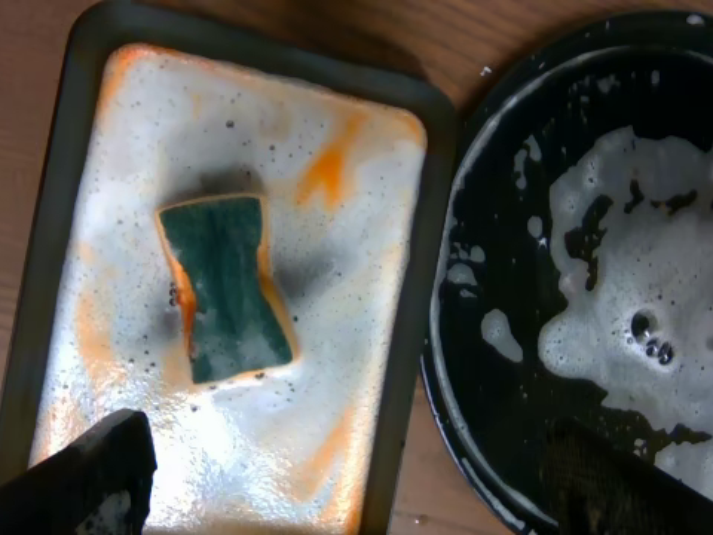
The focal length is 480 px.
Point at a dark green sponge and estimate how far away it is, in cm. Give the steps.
Position in the image: (223, 290)
Edge pixels: (208, 197), (245, 371)
Apparent span = sqrt((245 - 208)**2 + (371 - 197)**2) = 178 px
Actual span ~ 8.7 cm
Depth = focal length * actual span / apparent span = 480 * 8.7 / 178 = 23.5 cm
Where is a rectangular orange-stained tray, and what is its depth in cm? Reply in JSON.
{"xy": [92, 193], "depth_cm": 24.3}
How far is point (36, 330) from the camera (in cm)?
23.8
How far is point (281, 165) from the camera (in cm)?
26.4
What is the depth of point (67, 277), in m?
0.242
